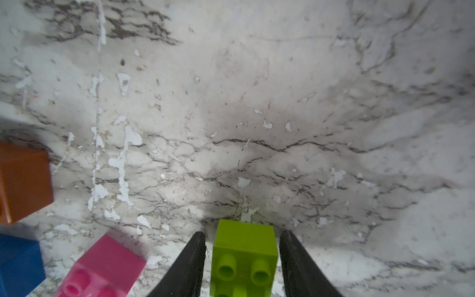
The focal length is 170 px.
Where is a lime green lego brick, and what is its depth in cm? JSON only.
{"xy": [245, 248], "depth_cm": 7.4}
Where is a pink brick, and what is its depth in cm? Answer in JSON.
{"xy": [104, 272], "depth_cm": 9.1}
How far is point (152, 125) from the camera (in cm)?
8.5
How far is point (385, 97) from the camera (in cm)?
7.6
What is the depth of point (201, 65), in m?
0.08
